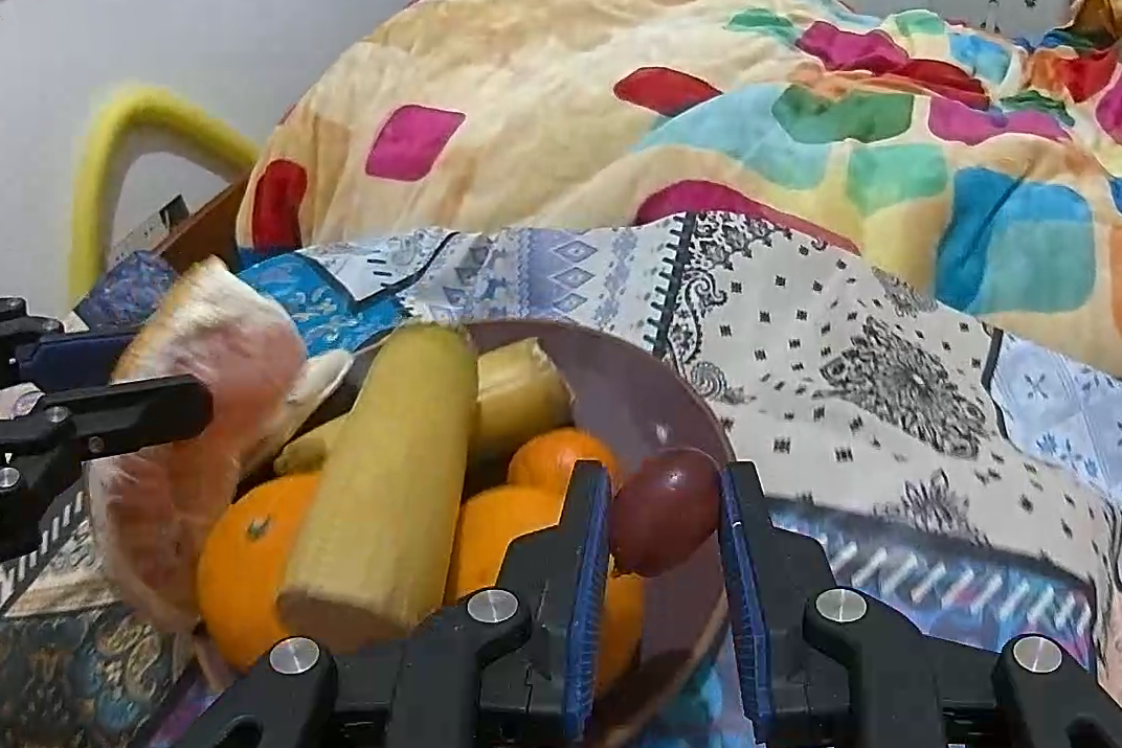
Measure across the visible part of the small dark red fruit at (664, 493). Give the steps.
Actual size ≈ 2.4 cm
Edge pixels: (664, 448), (664, 571)
Size in pixels = 571 − 448 = 123 px
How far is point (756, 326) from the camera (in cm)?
34.6
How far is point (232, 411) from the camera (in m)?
0.16
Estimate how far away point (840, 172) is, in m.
0.46
